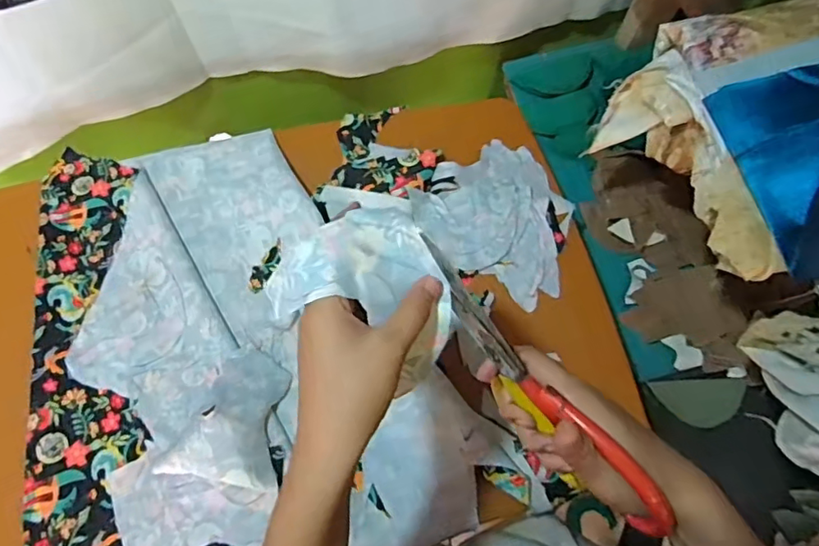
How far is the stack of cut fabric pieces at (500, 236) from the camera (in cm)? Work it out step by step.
Opposite edges: (451, 163), (554, 298)
True size ~ 20.3 cm
Apparent size = sqrt((554 - 451)**2 + (298 - 163)**2) = 170 px
Focal length ~ 550 px
Depth = focal length * true size / apparent size = 550 * 20.3 / 170 = 65.7 cm
